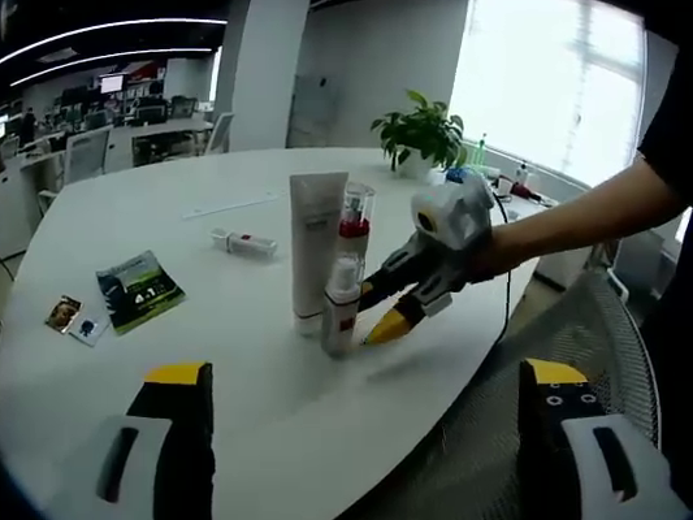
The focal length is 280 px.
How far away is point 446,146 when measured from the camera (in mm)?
948

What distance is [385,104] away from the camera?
262.8 cm

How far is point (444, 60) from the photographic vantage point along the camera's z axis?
2.01m

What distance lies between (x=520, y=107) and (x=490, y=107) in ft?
0.94

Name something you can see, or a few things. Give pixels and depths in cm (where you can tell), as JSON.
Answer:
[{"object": "potted plant", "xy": [423, 133], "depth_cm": 93.7}, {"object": "tall white tube", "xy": [315, 247], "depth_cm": 25.8}, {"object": "brochure", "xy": [138, 290], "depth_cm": 31.4}, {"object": "small tube", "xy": [242, 242], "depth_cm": 42.7}, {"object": "clear cap", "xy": [342, 306]}, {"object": "white table", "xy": [245, 371], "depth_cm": 26.1}]

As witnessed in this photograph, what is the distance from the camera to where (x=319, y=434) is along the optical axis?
215 mm

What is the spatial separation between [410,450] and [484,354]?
0.17 m

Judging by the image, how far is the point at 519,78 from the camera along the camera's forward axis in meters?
1.63

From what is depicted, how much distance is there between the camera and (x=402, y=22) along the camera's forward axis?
2.11 metres

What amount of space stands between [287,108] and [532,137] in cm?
256.7

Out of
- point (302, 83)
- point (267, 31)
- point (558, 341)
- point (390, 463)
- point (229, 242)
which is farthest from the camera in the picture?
point (302, 83)

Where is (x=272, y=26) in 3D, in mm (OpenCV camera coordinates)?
(-855, -2422, 2050)

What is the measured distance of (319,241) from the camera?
0.26 m

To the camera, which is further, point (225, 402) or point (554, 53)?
point (554, 53)

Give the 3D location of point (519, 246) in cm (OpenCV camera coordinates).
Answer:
(19.8, -1.3, 27.1)

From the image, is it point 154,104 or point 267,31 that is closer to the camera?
point 267,31

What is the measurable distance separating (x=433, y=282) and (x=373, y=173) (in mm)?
865

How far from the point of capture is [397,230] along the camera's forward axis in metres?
0.61
